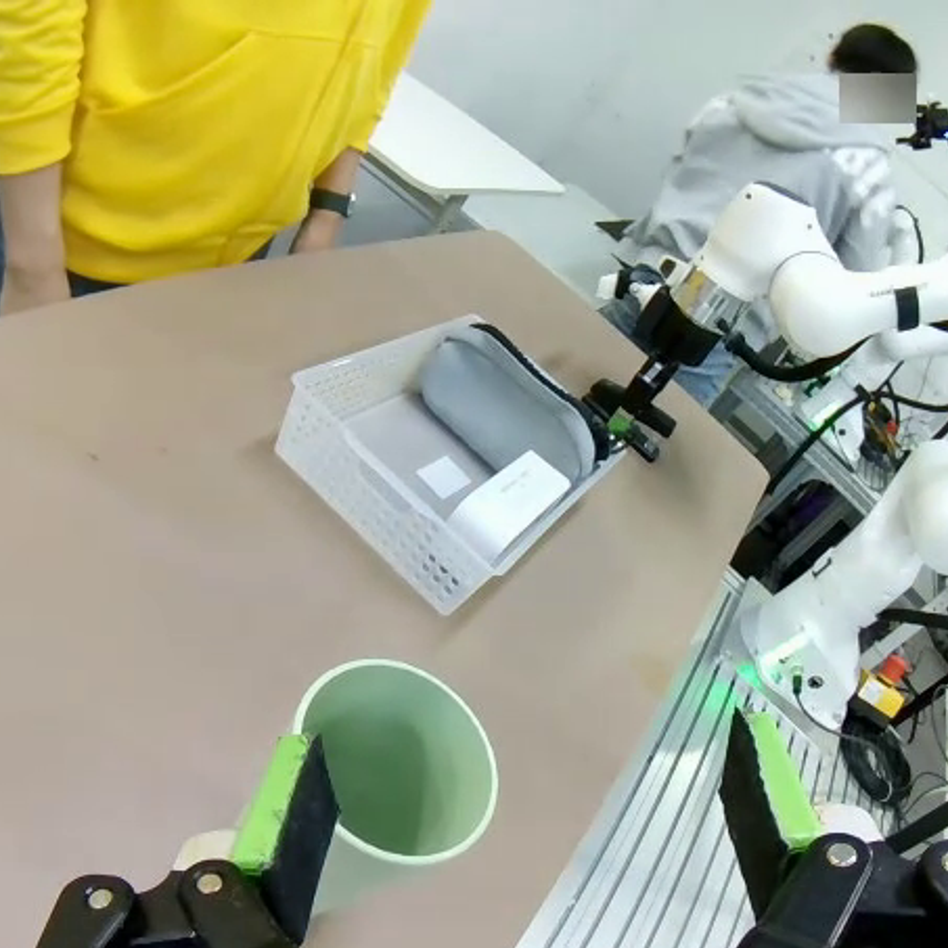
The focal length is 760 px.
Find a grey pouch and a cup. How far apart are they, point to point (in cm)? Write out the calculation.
Grey pouch: at (484, 388), depth ≈ 70.3 cm
Cup: at (411, 762), depth ≈ 34.4 cm
Difference in the image plane ≈ 23.8 cm
Depth difference = 70.3 - 34.4 = 35.9 cm
Total distance = √(difference in the image plane² + depth difference²) = √(23.8² + 35.9²) = 43.1 cm
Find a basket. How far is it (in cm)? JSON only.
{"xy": [346, 471], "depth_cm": 56.0}
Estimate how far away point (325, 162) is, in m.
0.81
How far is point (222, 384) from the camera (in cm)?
61.5
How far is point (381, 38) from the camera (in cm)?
69.0
